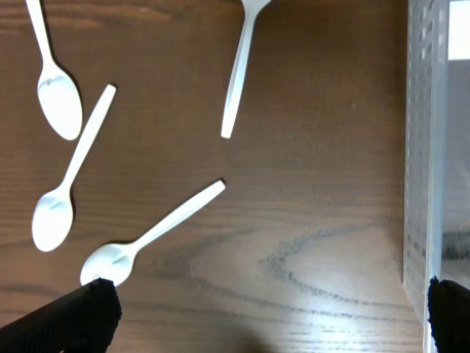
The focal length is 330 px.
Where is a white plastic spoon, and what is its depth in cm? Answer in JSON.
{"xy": [57, 92], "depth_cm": 29.2}
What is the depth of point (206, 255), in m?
0.298
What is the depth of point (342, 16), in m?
0.268
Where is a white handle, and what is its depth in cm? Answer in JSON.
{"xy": [94, 122], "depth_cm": 29.4}
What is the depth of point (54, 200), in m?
0.304
